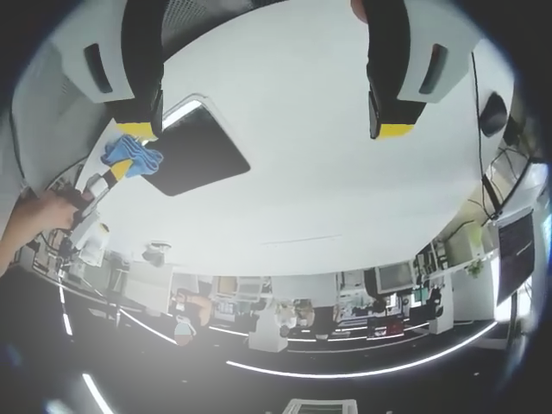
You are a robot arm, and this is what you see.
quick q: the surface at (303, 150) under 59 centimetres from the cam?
yes
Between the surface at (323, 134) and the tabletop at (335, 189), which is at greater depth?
the tabletop at (335, 189)
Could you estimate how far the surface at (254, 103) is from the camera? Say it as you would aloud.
twenty-one centimetres
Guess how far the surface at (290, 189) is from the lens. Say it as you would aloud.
thirty-eight centimetres
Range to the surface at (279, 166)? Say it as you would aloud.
thirty-two centimetres
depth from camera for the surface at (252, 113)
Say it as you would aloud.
twenty-three centimetres
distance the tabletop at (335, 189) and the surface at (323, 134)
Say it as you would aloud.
fifteen centimetres
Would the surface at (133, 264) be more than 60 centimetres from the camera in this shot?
yes
